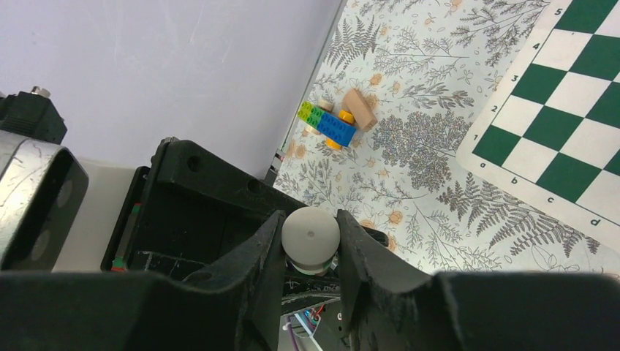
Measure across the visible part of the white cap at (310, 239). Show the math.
True span ≈ 2.6 cm
Edges: (310, 207), (310, 273)
Span in the image = 273 - 207 = 66 px
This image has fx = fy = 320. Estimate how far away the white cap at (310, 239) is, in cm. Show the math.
Distance from the camera = focal length × true span / span in the image = 320 × 2.6 / 66 = 12.6 cm
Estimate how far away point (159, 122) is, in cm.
57.8
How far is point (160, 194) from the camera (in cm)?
14.2
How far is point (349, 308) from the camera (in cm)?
10.2
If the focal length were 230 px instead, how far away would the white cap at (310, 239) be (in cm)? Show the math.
Distance from the camera = focal length × true span / span in the image = 230 × 2.6 / 66 = 9.1 cm
